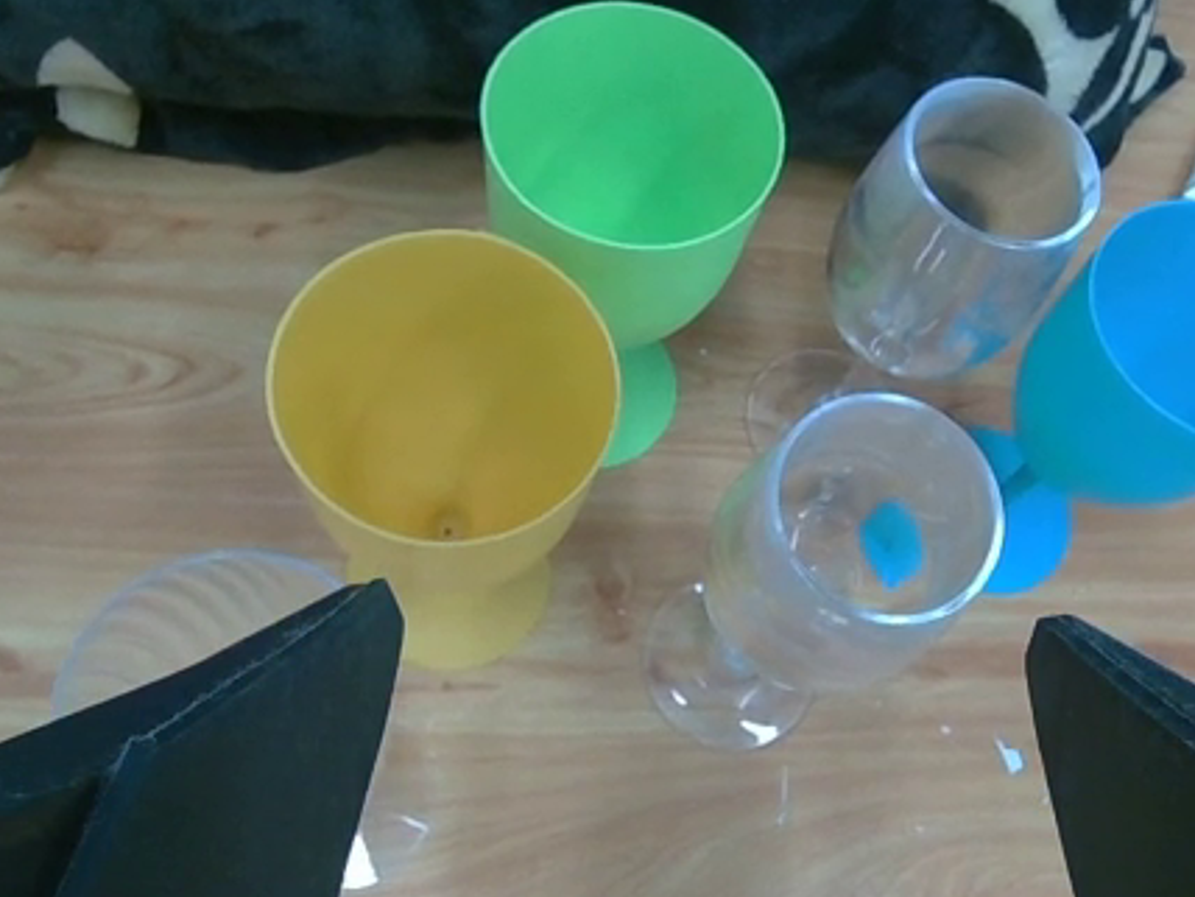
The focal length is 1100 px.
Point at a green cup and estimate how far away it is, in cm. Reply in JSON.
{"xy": [632, 129], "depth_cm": 35.2}
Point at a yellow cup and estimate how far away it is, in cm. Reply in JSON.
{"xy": [439, 384], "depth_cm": 32.7}
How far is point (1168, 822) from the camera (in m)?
0.103
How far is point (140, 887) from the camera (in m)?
0.085
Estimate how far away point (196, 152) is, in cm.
44.3
